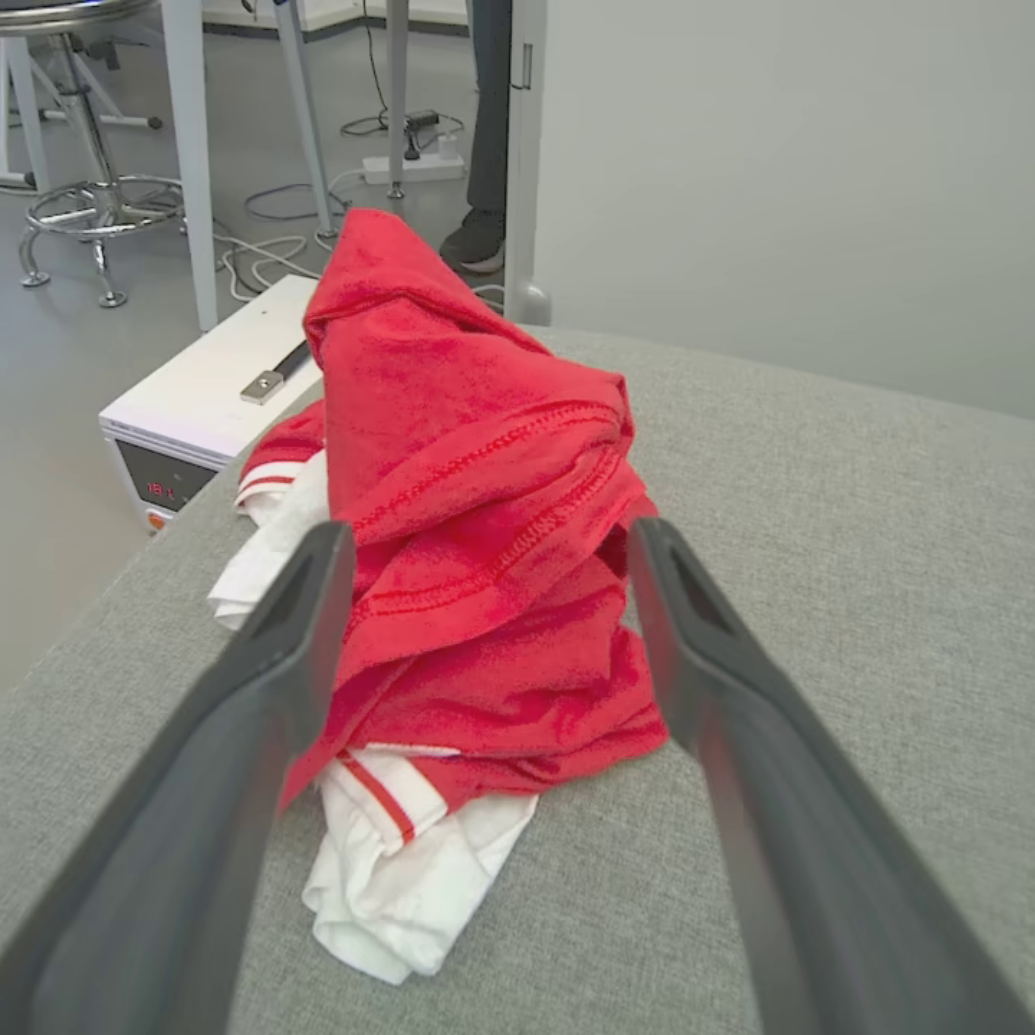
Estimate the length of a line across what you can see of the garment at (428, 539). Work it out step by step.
Actual size ~ 20.2 cm
Edge pixels: (353, 210), (503, 865)
Size in pixels = sqrt((503 - 353)**2 + (865 - 210)**2) = 672 px
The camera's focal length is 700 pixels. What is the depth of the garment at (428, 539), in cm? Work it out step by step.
Distance = focal length * actual size / size in pixels = 700 * 20.2 / 672 = 21.0 cm
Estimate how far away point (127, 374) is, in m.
1.10
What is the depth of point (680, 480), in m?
0.31
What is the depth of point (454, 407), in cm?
19.9
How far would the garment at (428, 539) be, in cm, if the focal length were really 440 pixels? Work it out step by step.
Distance = focal length * actual size / size in pixels = 440 * 20.2 / 672 = 13.2 cm
